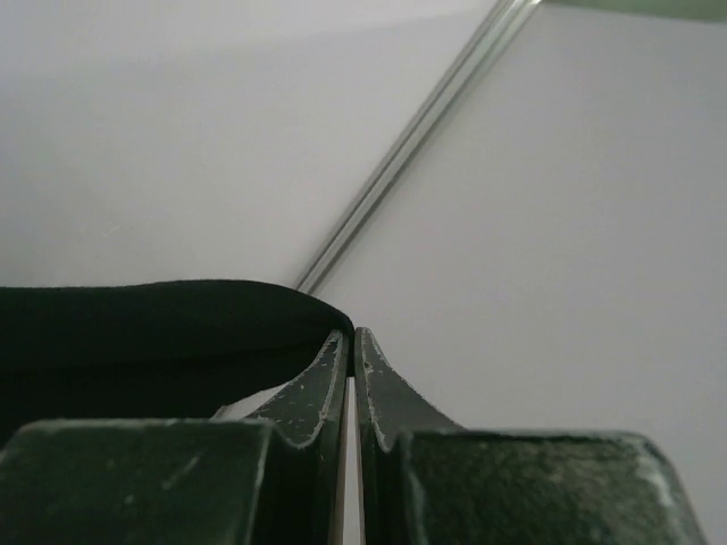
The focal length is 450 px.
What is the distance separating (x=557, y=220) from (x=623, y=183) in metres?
0.072

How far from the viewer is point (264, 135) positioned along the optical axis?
22.28 inches

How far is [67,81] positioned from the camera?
1.530 feet

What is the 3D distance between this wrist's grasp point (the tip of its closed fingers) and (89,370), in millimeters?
122

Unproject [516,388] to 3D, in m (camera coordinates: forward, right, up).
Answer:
(0.479, 0.165, -0.122)

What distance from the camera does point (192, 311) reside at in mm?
185

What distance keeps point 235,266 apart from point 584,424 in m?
0.493

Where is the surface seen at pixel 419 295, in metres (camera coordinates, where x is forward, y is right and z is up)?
(0.582, 0.073, -0.025)

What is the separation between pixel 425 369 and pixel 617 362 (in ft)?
0.707

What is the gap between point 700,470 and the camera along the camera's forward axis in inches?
14.37

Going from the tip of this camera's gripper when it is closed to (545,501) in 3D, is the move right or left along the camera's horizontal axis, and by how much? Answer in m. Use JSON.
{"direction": "right", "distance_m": 0.016}

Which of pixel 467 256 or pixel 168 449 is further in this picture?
pixel 467 256

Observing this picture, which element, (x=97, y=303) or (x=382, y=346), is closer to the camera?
(x=97, y=303)

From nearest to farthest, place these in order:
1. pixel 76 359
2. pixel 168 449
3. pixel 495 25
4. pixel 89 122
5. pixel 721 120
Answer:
pixel 168 449
pixel 76 359
pixel 721 120
pixel 89 122
pixel 495 25

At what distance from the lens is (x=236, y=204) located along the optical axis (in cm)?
60.7

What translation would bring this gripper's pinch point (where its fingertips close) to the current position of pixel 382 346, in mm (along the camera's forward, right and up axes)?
(455, 29, -75)

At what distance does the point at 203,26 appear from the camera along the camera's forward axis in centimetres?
47.7

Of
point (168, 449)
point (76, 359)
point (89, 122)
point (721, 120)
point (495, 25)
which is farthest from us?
point (495, 25)

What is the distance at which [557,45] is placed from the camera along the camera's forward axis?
20.24 inches

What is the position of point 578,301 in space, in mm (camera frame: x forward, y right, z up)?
(452, 220, -26)

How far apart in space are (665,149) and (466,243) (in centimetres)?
22.3

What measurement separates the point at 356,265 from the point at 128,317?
48.6 centimetres

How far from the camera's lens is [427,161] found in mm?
612

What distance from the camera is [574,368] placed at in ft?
1.456

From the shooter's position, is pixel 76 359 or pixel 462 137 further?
pixel 462 137

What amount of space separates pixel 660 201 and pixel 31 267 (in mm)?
724

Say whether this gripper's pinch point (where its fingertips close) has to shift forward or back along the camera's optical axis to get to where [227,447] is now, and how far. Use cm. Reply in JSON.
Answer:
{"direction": "back", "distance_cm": 11.6}
